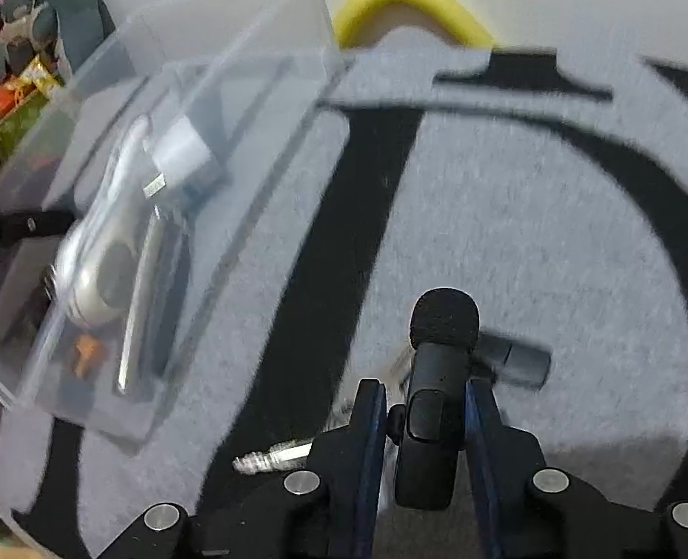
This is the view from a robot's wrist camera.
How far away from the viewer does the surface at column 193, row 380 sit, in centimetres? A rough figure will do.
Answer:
That's 20 centimetres.
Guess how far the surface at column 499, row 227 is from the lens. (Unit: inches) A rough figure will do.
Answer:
Looks like 7 inches.
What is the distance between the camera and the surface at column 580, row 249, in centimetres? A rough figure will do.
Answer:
That's 17 centimetres.
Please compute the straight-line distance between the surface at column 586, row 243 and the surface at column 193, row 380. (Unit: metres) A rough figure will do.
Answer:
0.18 metres
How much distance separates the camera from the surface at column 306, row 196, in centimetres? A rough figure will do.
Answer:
The camera is 23 centimetres from the surface at column 306, row 196.
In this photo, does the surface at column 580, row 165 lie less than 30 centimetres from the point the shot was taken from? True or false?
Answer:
True
